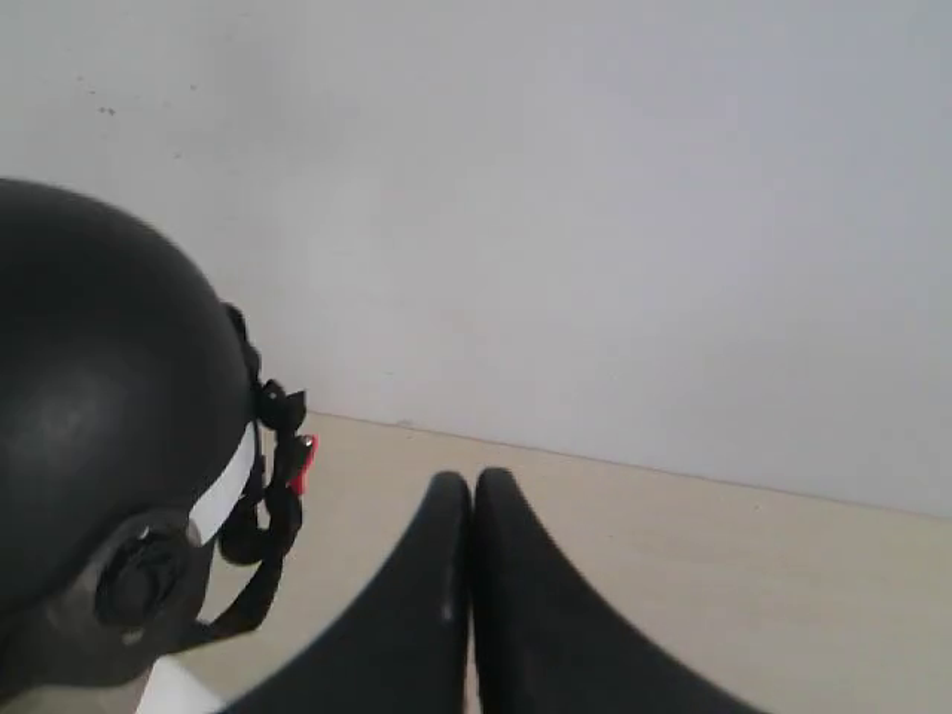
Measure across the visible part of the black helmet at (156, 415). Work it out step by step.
Real span ≈ 15.7 cm
Opposite edges: (156, 234), (156, 658)
Apparent span = 658 - 234 = 424 px
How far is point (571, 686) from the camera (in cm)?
6.3
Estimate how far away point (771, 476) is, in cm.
71.6
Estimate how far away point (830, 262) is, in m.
0.60
